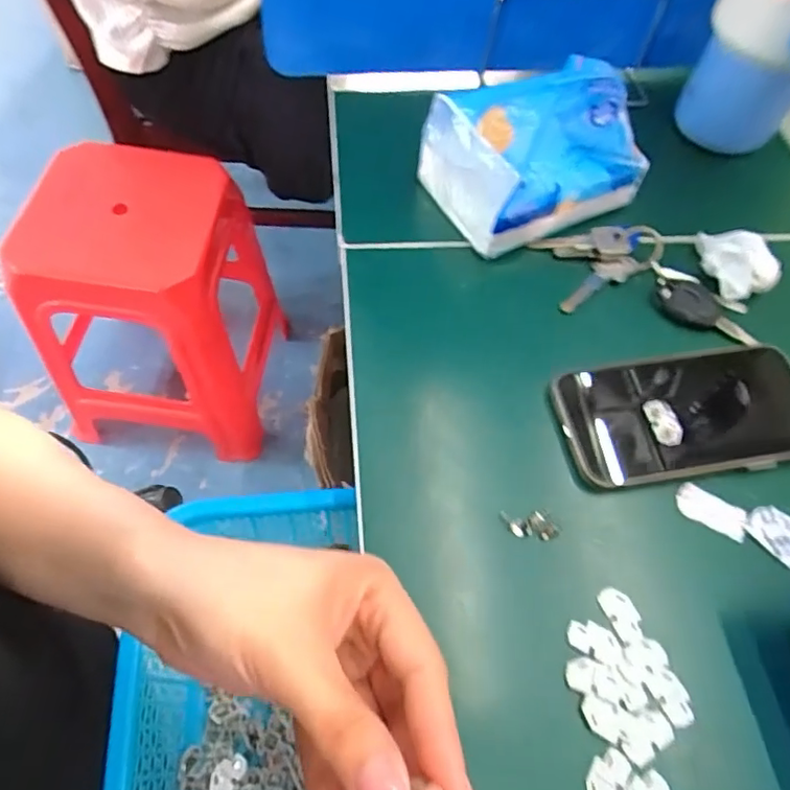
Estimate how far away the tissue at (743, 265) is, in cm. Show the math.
Edge pixels: (700, 265), (781, 265)
Physical size: about 5.7 cm
Size in pixels = 781 - 700 = 81 px
Focal length: about 580 px
Distance = focal length * physical size / size in pixels = 580 * 5.7 / 81 = 40.8 cm
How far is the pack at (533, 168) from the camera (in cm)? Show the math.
Edge pixels: (422, 186), (630, 122)
Physical size: about 15.5 cm
Size in pixels = sqrt((630 - 422)^2 + (186 - 122)^2) = 218 px
Distance = focal length * physical size / size in pixels = 580 * 15.5 / 218 = 41.2 cm
